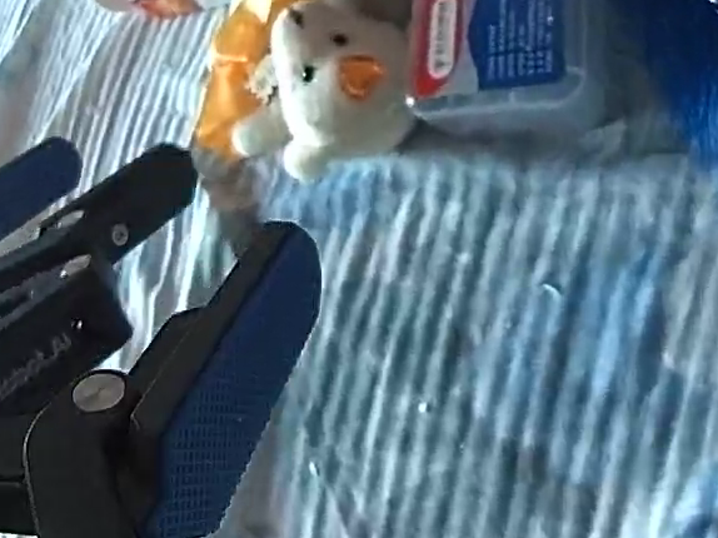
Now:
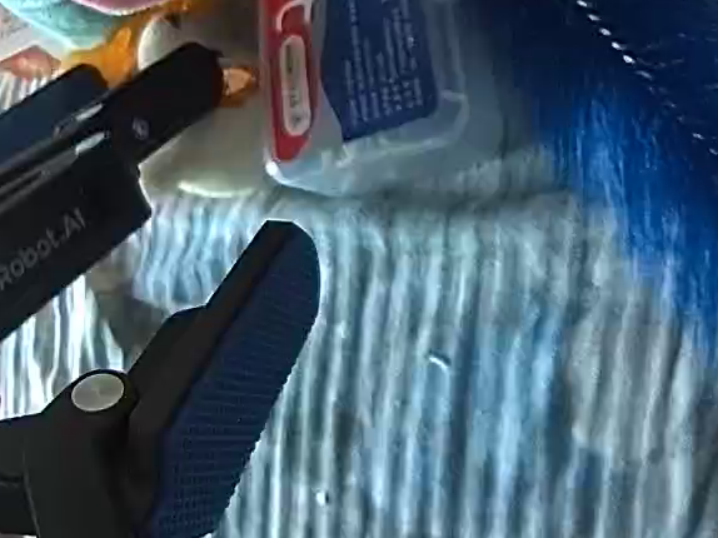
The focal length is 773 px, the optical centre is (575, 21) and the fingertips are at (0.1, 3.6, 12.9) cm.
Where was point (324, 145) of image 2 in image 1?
[461, 91]
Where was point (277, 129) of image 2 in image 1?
[420, 69]
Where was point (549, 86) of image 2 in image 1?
[674, 64]
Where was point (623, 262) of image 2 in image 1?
out of view
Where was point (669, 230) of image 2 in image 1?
out of view
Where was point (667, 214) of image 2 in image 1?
out of view
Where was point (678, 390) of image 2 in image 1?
out of view
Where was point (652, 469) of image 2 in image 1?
out of view
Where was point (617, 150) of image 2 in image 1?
out of view
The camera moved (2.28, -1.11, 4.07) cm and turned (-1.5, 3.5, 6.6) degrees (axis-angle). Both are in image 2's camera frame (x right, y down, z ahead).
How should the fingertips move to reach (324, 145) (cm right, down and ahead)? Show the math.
In image 1: (461, 91)
Lens distortion: too large to triangulate
Depth by eye ≈ 17.5 cm
Right of the camera ≈ -6.0 cm
Down from the camera ≈ 2.9 cm
From the fingertips = (right, down, depth) - fingertips = (-6.0, 2.9, 17.5) - (0.1, 3.6, 12.9) = (-6.1, -0.7, 4.6) cm
Is that point where the fingertips would close? no
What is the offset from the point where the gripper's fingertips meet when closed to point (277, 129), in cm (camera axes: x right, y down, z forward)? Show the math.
In image 1: (420, 69)
Lens distortion: too large to triangulate
Depth by eye ≈ 18.1 cm
Right of the camera ≈ -7.4 cm
Down from the camera ≈ 2.7 cm
From the fingertips = (right, down, depth) - fingertips = (-7.4, 2.7, 18.1) - (0.1, 3.6, 12.9) = (-7.5, -0.9, 5.2) cm
Is that point where the fingertips would close? no
